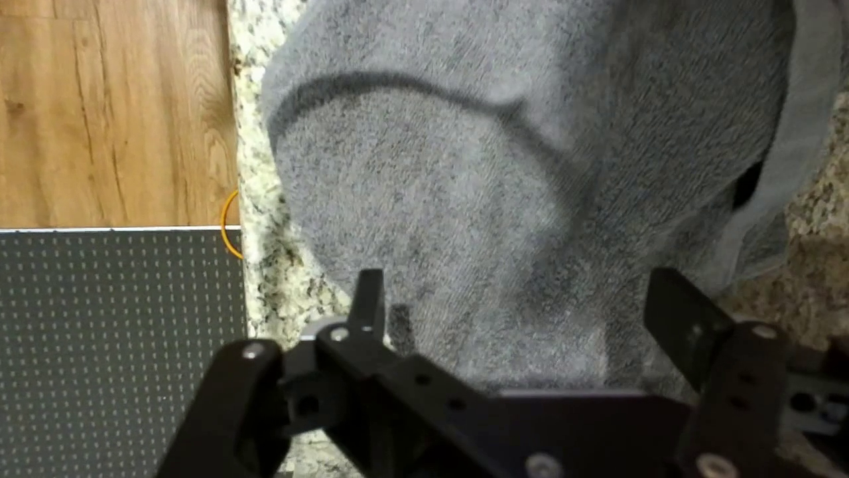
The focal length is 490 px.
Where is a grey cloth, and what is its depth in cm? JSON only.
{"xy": [451, 186], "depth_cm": 23.7}
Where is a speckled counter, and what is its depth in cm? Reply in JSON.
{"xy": [262, 279], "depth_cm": 28.8}
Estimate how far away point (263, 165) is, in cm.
27.7
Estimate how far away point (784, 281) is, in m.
0.333
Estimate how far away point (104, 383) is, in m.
1.157
